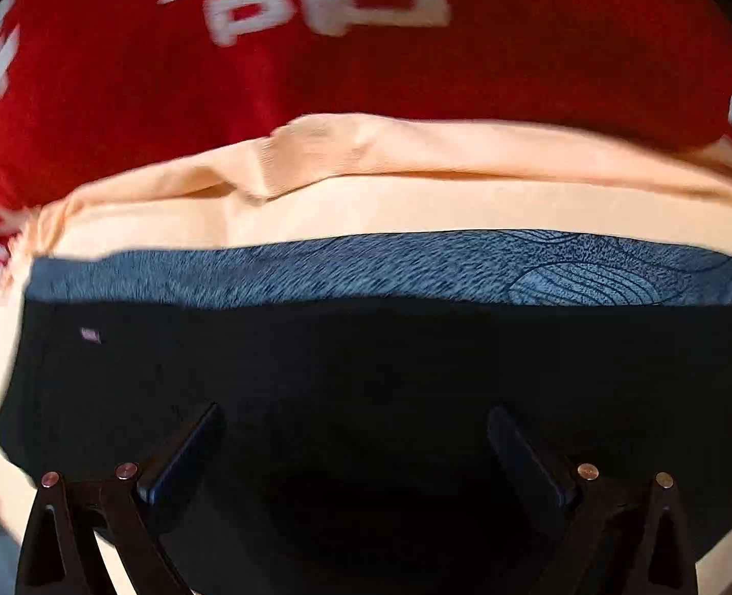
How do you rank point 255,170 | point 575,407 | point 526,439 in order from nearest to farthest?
point 526,439 < point 575,407 < point 255,170

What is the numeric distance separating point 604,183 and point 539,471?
0.504ft

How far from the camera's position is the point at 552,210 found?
132 mm

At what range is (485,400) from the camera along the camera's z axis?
114 millimetres

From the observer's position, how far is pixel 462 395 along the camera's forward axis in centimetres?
11.7

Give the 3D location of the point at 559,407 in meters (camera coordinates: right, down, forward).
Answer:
(0.081, 0.045, 0.108)

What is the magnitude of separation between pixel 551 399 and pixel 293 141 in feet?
0.595

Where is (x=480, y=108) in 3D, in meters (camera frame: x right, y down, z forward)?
(0.067, -0.110, 0.150)

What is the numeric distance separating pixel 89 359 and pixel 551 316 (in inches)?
10.09

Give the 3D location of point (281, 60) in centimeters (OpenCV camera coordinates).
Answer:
(-4.3, -12.7, 12.9)

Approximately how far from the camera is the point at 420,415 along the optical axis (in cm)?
11.7

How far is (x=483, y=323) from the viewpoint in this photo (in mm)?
122

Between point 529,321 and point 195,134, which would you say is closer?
point 529,321

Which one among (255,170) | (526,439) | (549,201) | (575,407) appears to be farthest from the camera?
(255,170)

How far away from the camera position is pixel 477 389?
0.381 ft

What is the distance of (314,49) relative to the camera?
12.3 cm

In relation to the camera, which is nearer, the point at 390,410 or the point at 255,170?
the point at 390,410

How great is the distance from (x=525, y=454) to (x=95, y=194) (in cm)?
33.3

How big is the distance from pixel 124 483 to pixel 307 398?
0.268 ft

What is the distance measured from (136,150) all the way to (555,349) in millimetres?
289

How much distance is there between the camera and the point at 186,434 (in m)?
0.089

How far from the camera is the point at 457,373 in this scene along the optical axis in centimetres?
12.0

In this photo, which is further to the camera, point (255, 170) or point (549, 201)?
point (255, 170)
